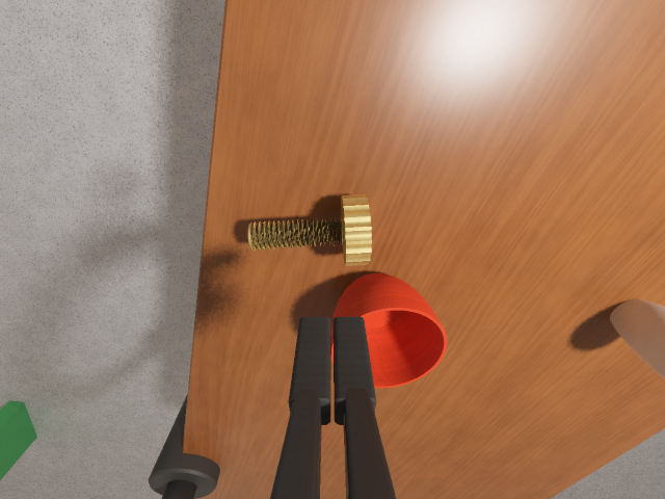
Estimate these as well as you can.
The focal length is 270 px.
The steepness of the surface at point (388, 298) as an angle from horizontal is 88 degrees.
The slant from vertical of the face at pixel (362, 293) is 7 degrees.
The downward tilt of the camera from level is 61 degrees.
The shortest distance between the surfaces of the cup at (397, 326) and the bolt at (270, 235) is 1.8 cm.
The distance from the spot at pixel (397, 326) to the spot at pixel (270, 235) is 14.5 cm.
